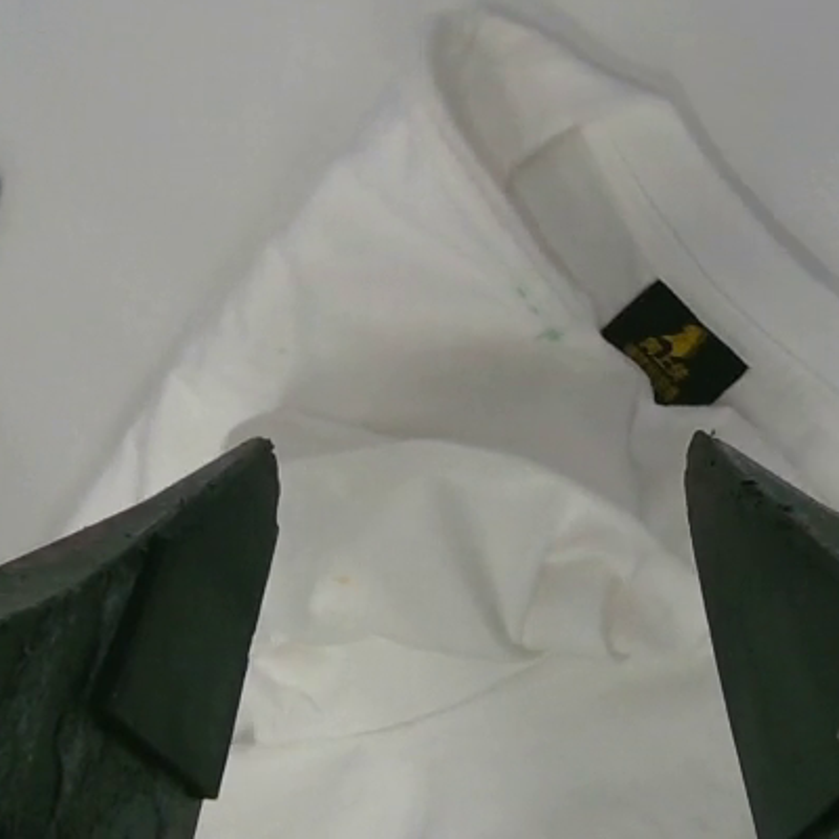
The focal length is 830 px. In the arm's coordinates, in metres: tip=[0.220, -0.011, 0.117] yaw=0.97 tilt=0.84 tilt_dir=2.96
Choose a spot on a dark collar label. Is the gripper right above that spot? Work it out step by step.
Dark collar label: pixel (689, 368)
Going straight down, the gripper lands at: (633, 372)
Offset right in the picture ≈ 0.014 m
Offset up in the picture ≈ 0.000 m
Picture right, in the arm's axes = (cos(yaw), sin(yaw)) = (cos(0.97), sin(0.97)) = (0.565, 0.825)
Picture up, in the arm's axes = (-sin(yaw), cos(yaw)) = (-0.825, 0.565)
Move = offset right × picture right + offset up × picture up = 0.014 × (0.565, 0.825) + 0.000 × (-0.825, 0.565) = (0.008, 0.012) m
Target = tip + move = (0.220, -0.011) + (0.008, 0.012) = (0.228, 0.001) m
Length of the move = √(0.008² + 0.012²) = 0.014 m
Lined up (within 0.02 m)? 0.014 < 0.02, so yes
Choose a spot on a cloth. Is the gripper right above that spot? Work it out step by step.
Cloth: pixel (428, 493)
Going straight down, the gripper lands at: (633, 372)
Offset right in the picture ≈ -0.050 m
Offset up in the picture ≈ -0.034 m
Picture right, in the arm's axes = (cos(yaw), sin(yaw)) = (cos(0.97), sin(0.97)) = (0.565, 0.825)
Picture up, in the arm's axes = (-sin(yaw), cos(yaw)) = (-0.825, 0.565)
Move = offset right × picture right + offset up × picture up = -0.050 × (0.565, 0.825) + (-0.034) × (-0.825, 0.565) = (0.000, -0.060) m
Target = tip + move = (0.220, -0.011) + (0.000, -0.060) = (0.220, -0.071) m
Length of the move = √(0.000² + (-0.060)²) = 0.060 m
Lined up (within 0.02 m)? 0.060 ≥ 0.02, so no
